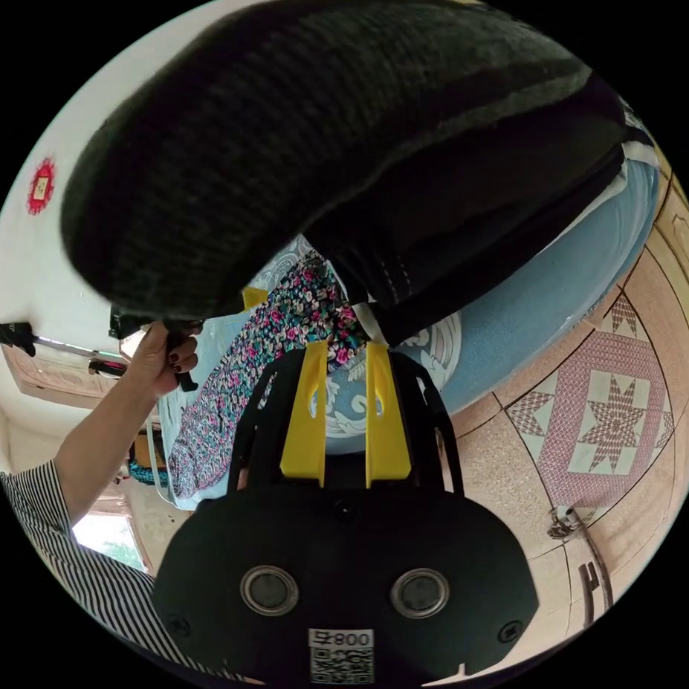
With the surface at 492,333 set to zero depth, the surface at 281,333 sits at 15.8 centimeters.
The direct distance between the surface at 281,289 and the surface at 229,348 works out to 22.9 centimeters.
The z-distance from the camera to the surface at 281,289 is 40.4 centimeters.
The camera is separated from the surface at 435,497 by 4.5 centimeters.
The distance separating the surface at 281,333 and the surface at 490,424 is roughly 93.6 centimeters.
